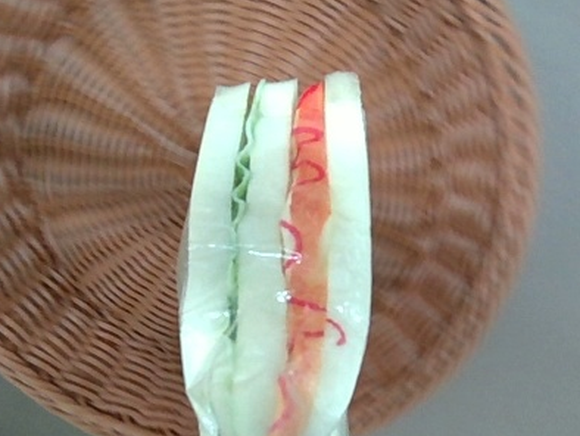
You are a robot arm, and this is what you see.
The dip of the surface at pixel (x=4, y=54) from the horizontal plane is 59°.
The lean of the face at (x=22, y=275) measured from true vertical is 31°.
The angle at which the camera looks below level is 78°.
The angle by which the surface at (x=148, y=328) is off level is 8°.
